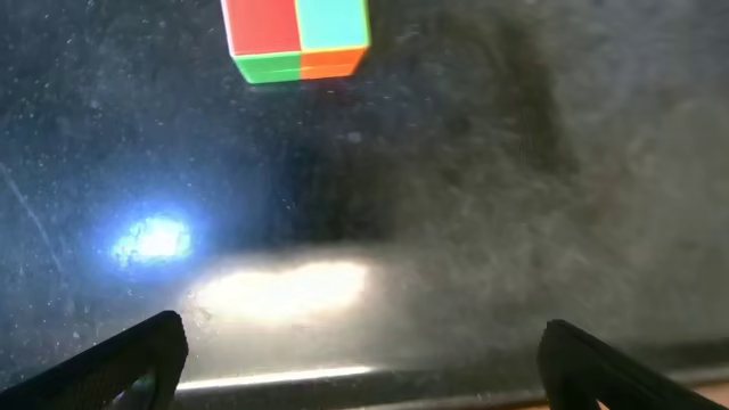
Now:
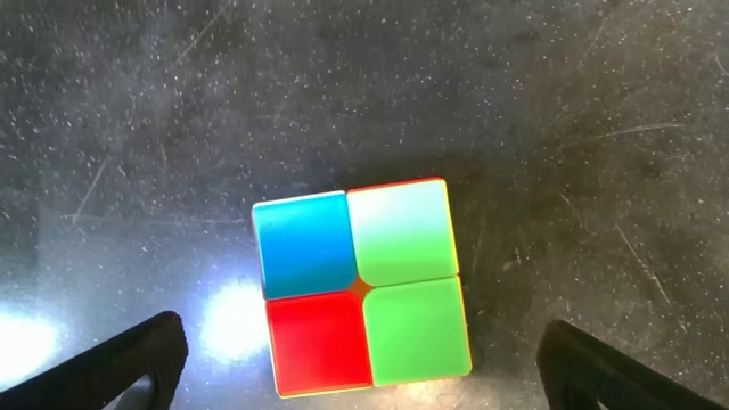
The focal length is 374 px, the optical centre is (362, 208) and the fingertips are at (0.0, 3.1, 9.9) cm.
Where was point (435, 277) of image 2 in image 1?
out of view
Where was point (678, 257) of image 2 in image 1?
[514, 41]
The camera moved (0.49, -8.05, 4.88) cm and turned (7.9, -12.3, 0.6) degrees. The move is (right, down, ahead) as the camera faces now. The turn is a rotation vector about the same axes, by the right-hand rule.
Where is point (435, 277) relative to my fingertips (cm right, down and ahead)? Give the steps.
In image 1: out of view, so can't triangulate
Estimated depth ≈ 9.0 cm
Right of the camera = (x - centre x) · depth / focal length = (435 - 362) · 9.0 / 374 = 1.8 cm
Down from the camera = (y - centre y) · depth / focal length = (277 - 208) · 9.0 / 374 = 1.7 cm
From the fingertips = (right, down, depth) - fingertips = (1.8, 1.7, 9.0) - (0.0, 3.1, 9.9) = (1.8, -1.4, -0.9) cm
Would closing now pinch that exact spot? maybe
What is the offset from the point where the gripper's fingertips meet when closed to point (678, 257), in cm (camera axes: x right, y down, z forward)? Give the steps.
In image 1: (514, 41)
Lens distortion: small
With the camera's turn undone = (514, 41) rotated by (-7.9, 12.3, -0.6) degrees = (605, 82)
Disparity in y = 82 - 257 = -175 px
Pixels from centre = 82 - 208 = -126 px
Depth = (focal length · move down - pixels from centre · move ahead) / disparity = (374 · (-8.05) - (-126) · 4.88) / (-175) = (-3010.7 - (-614.88)) / (-175) = -2395.82 / (-175) = 13.7 cm
Right of the camera = (x - centre x) · depth / focal length = (678 - 362) · 13.7 / 374 = 11.6 cm
Down from the camera = (y - centre y) · depth / focal length = (257 - 208) · 13.7 / 374 = 1.8 cm
From the fingertips = (right, down, depth) - fingertips = (11.6, 1.8, 13.7) - (0.0, 3.1, 9.9) = (11.6, -1.3, 3.8) cm
Would closing now pinch that exact spot? no
